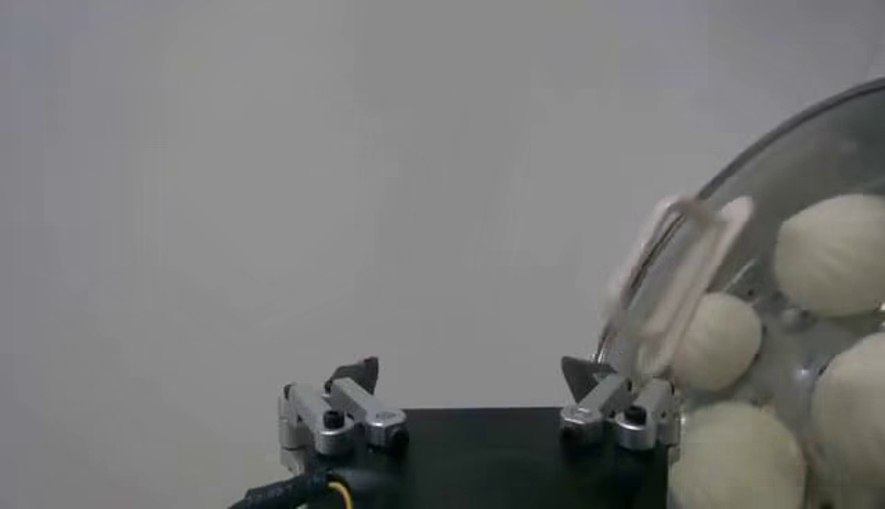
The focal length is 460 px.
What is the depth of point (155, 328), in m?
0.58
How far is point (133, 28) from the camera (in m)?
0.59
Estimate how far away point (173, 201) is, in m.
0.59
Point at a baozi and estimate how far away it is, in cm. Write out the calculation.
Location: (835, 248)
Endpoints: (828, 199), (828, 316)
Apparent size = 316 - 199 = 117 px
True size: about 7.1 cm
Distance = focal length * true size / apparent size = 460 * 7.1 / 117 = 27.9 cm
